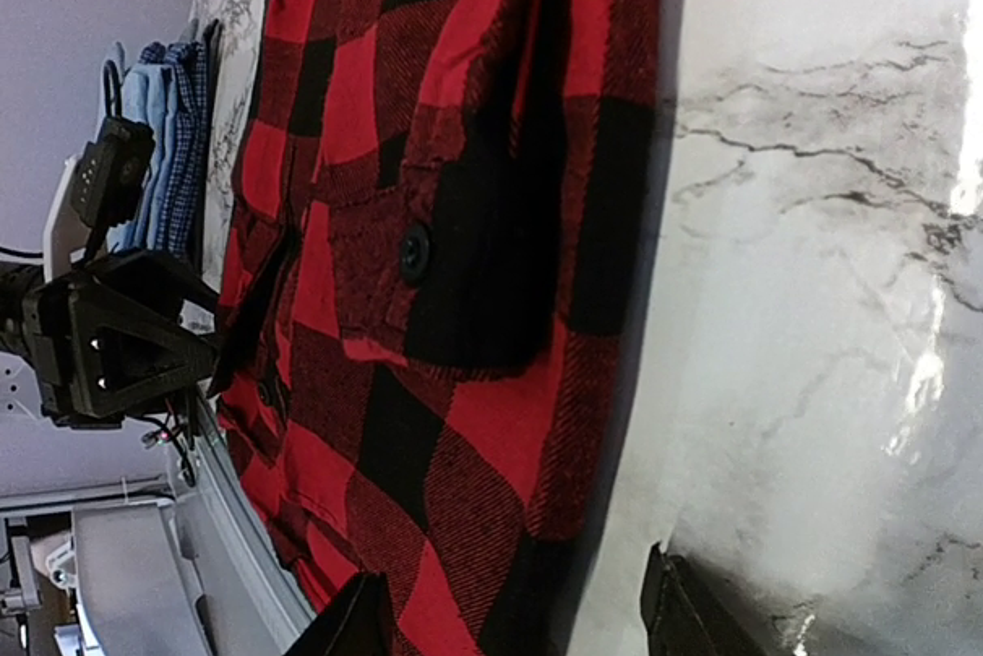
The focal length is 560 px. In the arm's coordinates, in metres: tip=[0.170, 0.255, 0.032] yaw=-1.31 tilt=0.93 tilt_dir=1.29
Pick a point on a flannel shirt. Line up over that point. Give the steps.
Flannel shirt: at (445, 153)
Going straight down, the gripper lands at: (559, 577)
Offset right in the picture ≈ -0.016 m
Offset up in the picture ≈ 0.082 m
Picture right, in the arm's axes = (cos(yaw), sin(yaw)) = (cos(-1.31), sin(-1.31)) = (0.258, -0.966)
Picture up, in the arm's axes = (-sin(yaw), cos(yaw)) = (0.966, 0.258)
Move = offset right × picture right + offset up × picture up = -0.016 × (0.258, -0.966) + 0.082 × (0.966, 0.258) = (0.075, 0.037) m
New position = tip + move = (0.170, 0.255) + (0.075, 0.037) = (0.245, 0.292) m
Length of the move = √(0.075² + 0.037²) = 0.084 m
Lined up to begin with (within 0.02 m)? 0.084 ≥ 0.02, so no
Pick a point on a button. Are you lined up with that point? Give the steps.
Button: at (416, 247)
Going straight down, the gripper lands at: (559, 577)
Offset right in the picture ≈ -0.026 m
Offset up in the picture ≈ 0.065 m
Picture right, in the arm's axes = (cos(yaw), sin(yaw)) = (cos(-1.31), sin(-1.31)) = (0.258, -0.966)
Picture up, in the arm's axes = (-sin(yaw), cos(yaw)) = (0.966, 0.258)
Move = offset right × picture right + offset up × picture up = -0.026 × (0.258, -0.966) + 0.065 × (0.966, 0.258) = (0.056, 0.042) m
New position = tip + move = (0.170, 0.255) + (0.056, 0.042) = (0.226, 0.297) m
Length of the move = √(0.056² + 0.042²) = 0.070 m
Lined up (within 0.02 m)? 0.070 ≥ 0.02, so no
